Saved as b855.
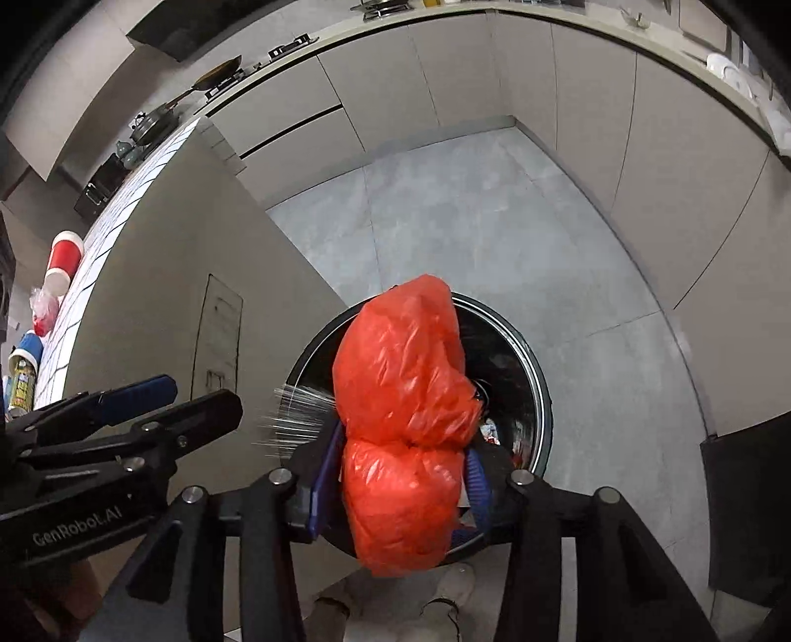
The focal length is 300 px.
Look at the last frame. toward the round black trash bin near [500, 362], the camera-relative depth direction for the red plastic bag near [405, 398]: farther
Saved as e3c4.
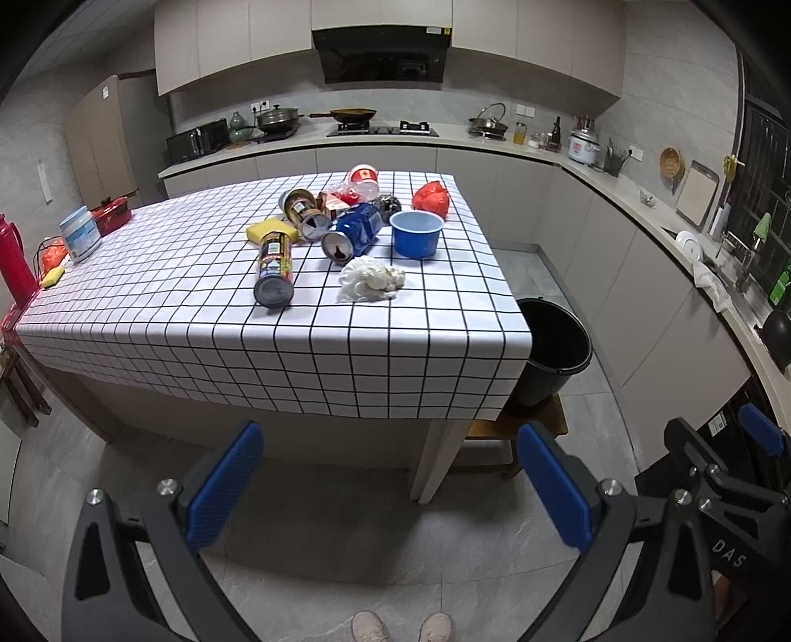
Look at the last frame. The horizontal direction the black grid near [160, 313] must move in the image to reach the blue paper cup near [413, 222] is right.
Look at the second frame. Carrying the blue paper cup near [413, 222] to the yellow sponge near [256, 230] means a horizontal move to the left in the frame.
